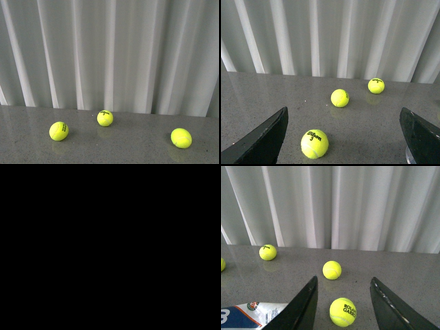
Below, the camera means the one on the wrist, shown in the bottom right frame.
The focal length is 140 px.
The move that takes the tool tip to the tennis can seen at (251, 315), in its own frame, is 186 mm to the left, 212 mm down and 113 mm forward.
